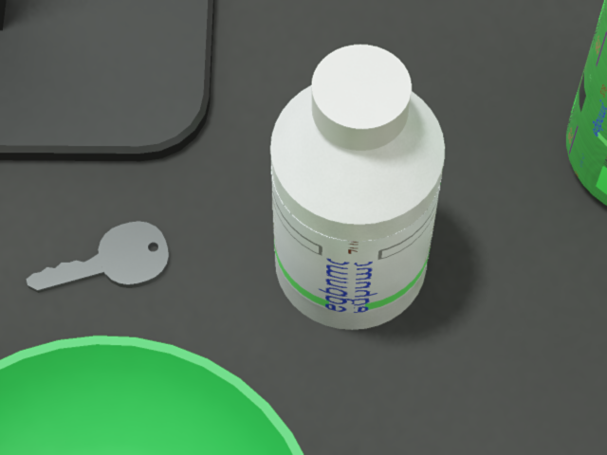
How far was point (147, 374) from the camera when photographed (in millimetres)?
504

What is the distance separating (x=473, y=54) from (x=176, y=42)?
11.8 centimetres

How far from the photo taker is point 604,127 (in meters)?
0.53

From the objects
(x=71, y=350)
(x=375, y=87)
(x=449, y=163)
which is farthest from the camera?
(x=449, y=163)

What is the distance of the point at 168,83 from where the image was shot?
23.02 inches

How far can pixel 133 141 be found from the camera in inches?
22.55

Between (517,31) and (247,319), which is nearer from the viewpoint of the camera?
(247,319)

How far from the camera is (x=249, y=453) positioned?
498mm

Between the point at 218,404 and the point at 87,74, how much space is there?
15.7 centimetres

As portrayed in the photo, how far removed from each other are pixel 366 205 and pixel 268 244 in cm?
9.9

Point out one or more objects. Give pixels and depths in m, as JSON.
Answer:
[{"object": "key", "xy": [114, 260], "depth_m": 0.557}]

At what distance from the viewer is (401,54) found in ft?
1.98

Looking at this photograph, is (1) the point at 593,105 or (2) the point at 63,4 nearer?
(1) the point at 593,105

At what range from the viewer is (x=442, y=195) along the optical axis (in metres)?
0.57

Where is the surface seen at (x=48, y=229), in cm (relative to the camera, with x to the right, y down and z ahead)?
(-9.6, 0.1, 56.7)

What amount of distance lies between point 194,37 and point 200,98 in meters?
0.03

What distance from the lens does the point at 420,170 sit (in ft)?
1.56

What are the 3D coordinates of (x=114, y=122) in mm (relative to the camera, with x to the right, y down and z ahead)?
(-72, -40, 577)
